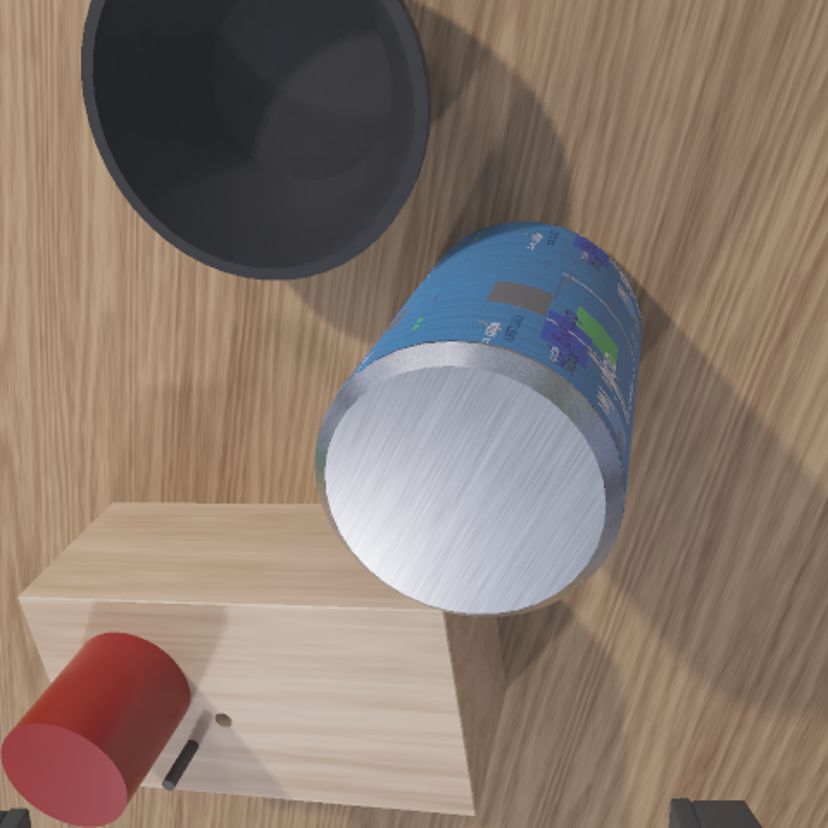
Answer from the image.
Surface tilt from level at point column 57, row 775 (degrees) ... 0 degrees
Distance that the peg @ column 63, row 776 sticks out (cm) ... 4.4 cm
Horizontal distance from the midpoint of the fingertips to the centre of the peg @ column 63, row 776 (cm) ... 19.5 cm
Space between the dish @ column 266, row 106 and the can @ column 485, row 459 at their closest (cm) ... 1.8 cm
